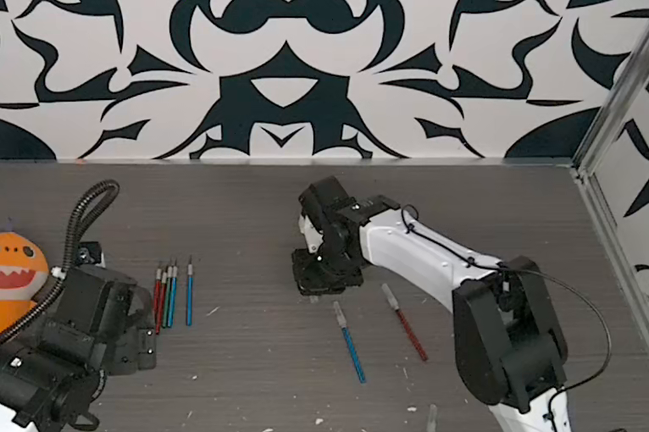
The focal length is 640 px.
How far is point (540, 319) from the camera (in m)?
0.63
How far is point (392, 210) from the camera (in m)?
0.78
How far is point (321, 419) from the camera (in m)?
0.91
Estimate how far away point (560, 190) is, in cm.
122.8
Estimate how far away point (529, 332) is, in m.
0.64
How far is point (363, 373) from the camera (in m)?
0.97
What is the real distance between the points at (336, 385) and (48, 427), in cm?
52.2
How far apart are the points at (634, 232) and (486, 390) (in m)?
0.72
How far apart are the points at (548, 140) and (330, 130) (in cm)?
41.9
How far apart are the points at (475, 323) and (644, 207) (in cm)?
69.8
